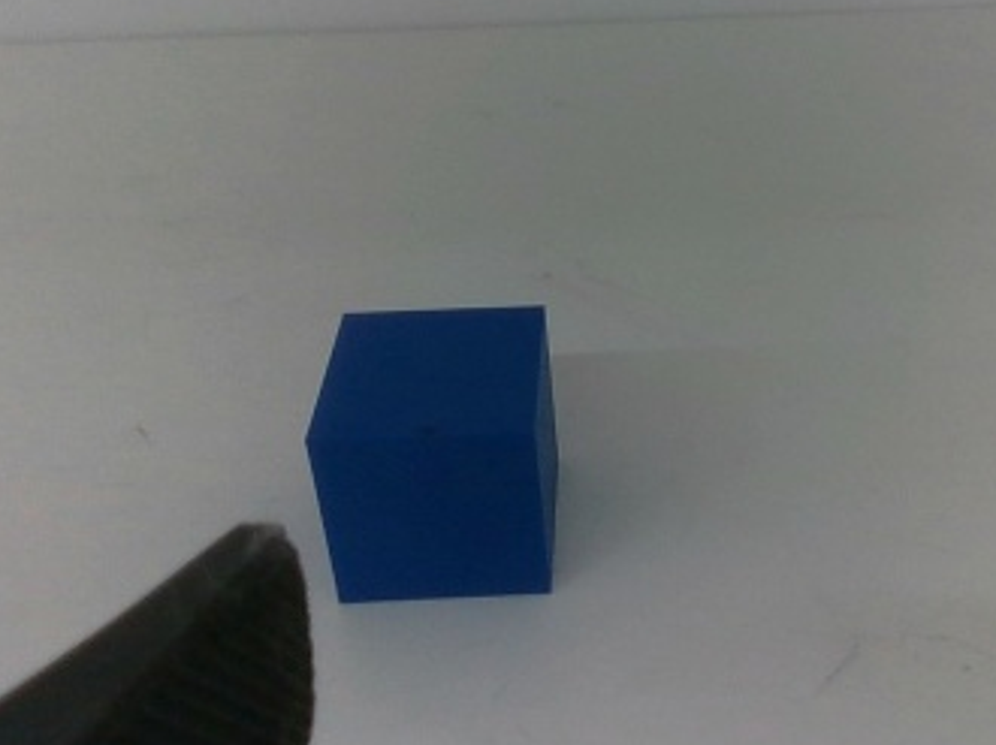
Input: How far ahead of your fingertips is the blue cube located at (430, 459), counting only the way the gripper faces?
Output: The blue cube located at (430, 459) is 16.4 cm ahead.
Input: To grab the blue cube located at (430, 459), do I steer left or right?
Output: My answer: left.
